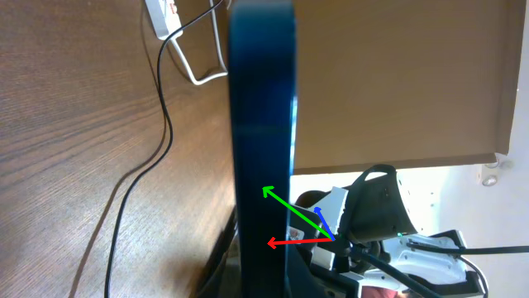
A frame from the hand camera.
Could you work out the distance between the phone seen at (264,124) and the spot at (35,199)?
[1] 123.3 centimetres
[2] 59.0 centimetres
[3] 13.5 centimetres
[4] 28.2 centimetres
[4]
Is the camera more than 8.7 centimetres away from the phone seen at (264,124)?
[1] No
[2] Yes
[1]
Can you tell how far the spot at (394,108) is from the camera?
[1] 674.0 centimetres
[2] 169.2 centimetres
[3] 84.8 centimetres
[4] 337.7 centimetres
[3]
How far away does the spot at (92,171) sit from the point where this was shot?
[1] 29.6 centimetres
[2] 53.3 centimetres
[1]
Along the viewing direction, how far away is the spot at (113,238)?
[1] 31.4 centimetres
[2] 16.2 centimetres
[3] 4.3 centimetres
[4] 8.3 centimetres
[1]
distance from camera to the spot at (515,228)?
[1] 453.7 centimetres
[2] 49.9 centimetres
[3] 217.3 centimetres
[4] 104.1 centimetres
[3]
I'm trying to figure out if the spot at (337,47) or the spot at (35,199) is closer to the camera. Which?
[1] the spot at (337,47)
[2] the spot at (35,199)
[2]
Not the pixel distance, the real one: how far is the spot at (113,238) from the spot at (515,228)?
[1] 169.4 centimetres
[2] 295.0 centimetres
[2]
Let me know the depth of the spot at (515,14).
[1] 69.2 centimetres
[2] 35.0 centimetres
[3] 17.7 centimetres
[1]
